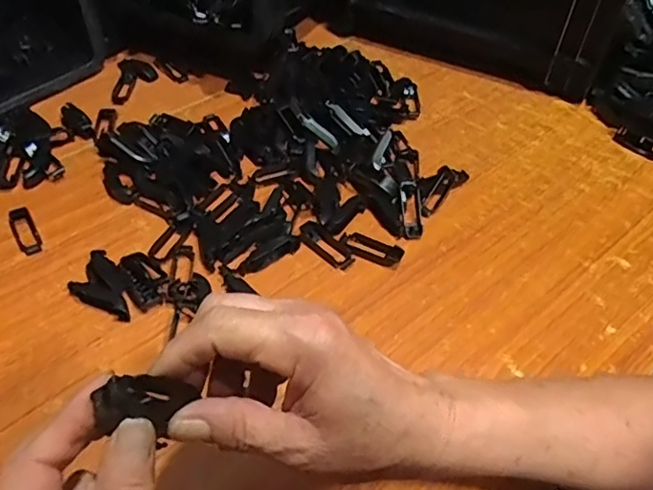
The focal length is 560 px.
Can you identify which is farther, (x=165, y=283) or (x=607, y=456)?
(x=165, y=283)

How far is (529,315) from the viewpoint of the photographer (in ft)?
1.47

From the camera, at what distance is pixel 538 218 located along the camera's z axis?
20.41 inches

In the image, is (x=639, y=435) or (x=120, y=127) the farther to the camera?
(x=120, y=127)

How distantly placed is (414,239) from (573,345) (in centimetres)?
15.2

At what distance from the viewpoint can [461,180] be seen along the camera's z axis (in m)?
0.55

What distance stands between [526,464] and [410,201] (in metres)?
0.29

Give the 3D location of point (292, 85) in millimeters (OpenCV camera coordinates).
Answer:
(-36, -170, 602)

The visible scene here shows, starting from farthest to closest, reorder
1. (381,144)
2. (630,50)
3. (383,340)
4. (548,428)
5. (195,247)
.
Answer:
(630,50), (381,144), (195,247), (383,340), (548,428)

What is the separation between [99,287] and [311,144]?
0.24 metres

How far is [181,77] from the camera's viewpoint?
2.125 ft

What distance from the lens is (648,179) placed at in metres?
0.56

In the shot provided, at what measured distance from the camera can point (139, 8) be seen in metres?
0.63

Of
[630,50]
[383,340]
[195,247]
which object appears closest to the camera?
[383,340]

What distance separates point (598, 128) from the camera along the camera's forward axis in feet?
2.00

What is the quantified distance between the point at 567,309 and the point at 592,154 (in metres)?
0.21

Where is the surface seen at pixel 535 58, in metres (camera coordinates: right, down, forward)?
(0.239, -0.212, 0.642)

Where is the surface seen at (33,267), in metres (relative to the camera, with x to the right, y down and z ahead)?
(-0.240, 0.018, 0.462)

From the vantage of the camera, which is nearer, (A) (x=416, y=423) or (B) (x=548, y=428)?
(A) (x=416, y=423)

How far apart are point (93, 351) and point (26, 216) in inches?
6.21

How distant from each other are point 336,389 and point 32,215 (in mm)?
381

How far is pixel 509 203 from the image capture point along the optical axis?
53.3 cm

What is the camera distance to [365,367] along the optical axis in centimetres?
24.6
